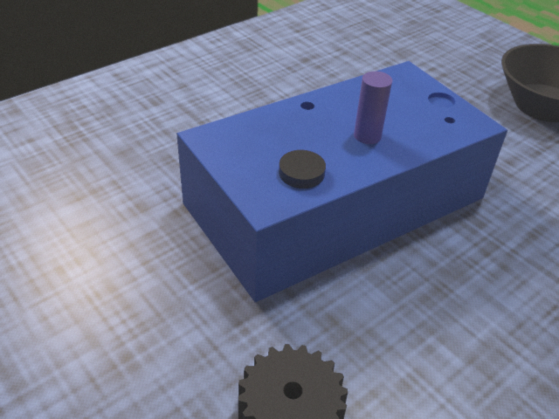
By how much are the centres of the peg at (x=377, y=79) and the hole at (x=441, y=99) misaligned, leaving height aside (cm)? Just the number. 7
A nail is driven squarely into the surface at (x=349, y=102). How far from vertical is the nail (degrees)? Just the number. 0
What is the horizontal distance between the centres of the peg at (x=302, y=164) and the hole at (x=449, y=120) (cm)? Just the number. 11
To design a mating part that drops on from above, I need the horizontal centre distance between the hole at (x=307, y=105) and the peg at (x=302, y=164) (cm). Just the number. 7
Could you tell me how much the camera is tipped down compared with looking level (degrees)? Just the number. 43
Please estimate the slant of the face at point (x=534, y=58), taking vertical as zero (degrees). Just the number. 31
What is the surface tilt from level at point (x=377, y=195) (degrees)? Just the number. 90
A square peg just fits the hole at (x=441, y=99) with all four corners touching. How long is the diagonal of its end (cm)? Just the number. 2
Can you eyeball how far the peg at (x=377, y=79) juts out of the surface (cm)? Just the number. 4
